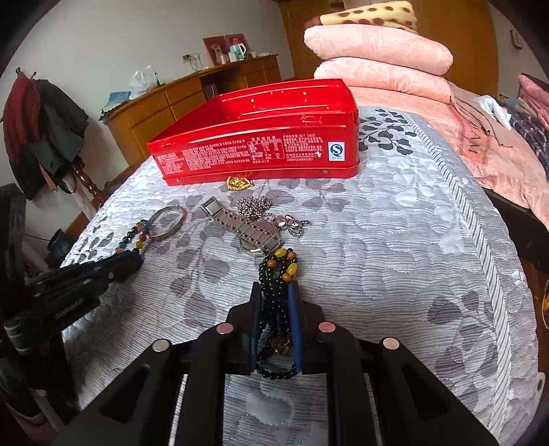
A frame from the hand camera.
Prompt: Work out how far point (232,84) is from the camera's viewpoint.
Response: 1877 mm

Prompt: Tell me how far it is between point (161,297) and point (290,250).
Response: 103 mm

Prompt: farther from camera: point (161,297) or point (281,160)?
Response: point (281,160)

Prompt: What's the z-distance of point (113,130) from the camera?
Response: 1207 mm

Prompt: For this image, is point (290,250) less than 90 mm away from the camera? (Y/N)
Response: N

